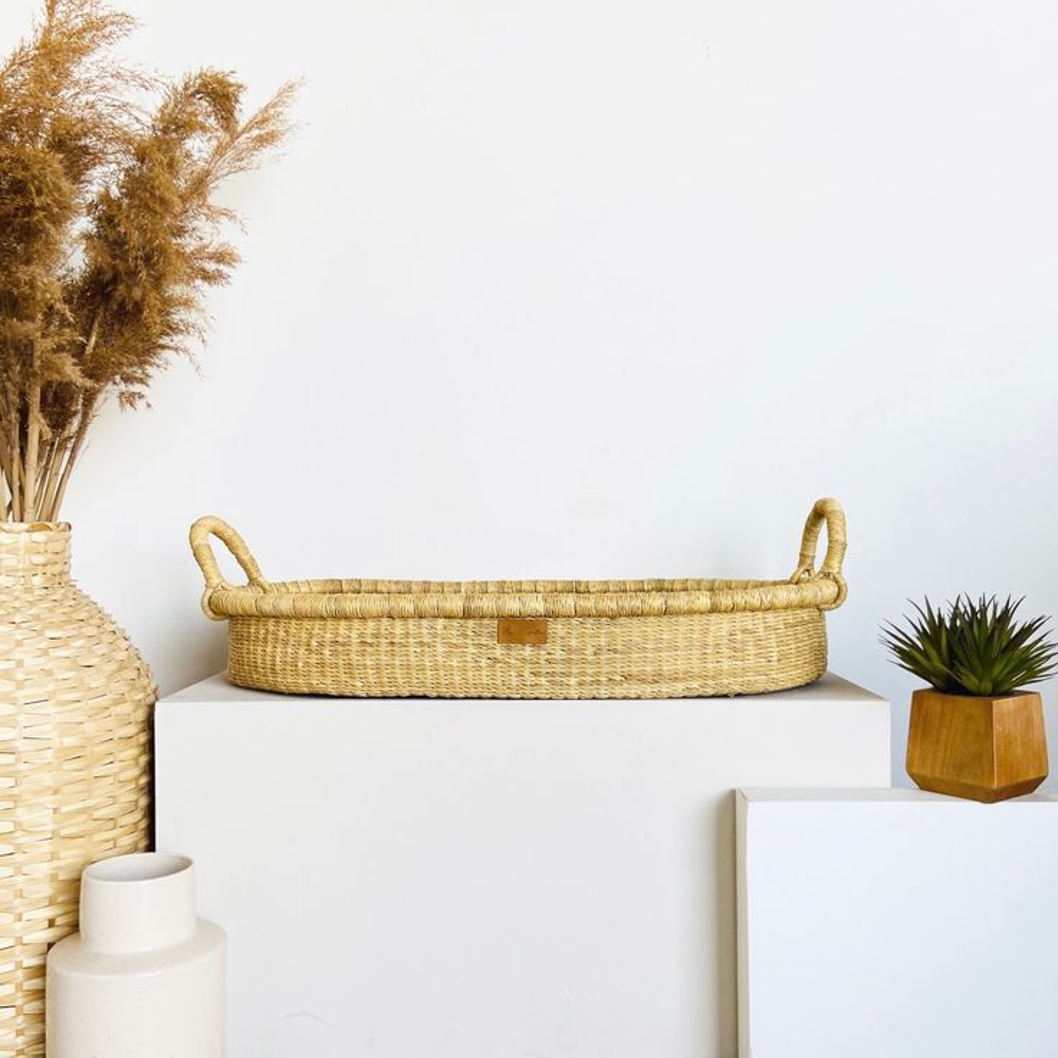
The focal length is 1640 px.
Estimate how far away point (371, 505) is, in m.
2.491
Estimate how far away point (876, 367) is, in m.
2.483
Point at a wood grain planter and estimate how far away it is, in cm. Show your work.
Pixel: (976, 745)
Endpoints: (907, 739), (1045, 749)
Apparent size = sqrt((1045 - 907)**2 + (749 - 739)**2) = 138 px
Actual size ~ 16.6 cm
Depth = focal length * actual size / apparent size = 1640 * 16.6 / 138 = 197.3 cm
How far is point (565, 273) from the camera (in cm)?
249.7
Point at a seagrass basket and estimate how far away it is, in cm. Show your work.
Pixel: (525, 631)
Endpoints: (209, 614), (824, 631)
Apparent size = sqrt((824 - 209)**2 + (631 - 614)**2) = 615 px
Actual size ~ 77.1 cm
Depth = focal length * actual size / apparent size = 1640 * 77.1 / 615 = 205.6 cm
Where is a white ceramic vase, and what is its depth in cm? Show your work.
Pixel: (137, 966)
Endpoints: (125, 1057), (153, 853)
Apparent size = sqrt((153 - 125)**2 + (1057 - 853)**2) = 206 px
Actual size ~ 23.3 cm
Depth = focal length * actual size / apparent size = 1640 * 23.3 / 206 = 185.5 cm
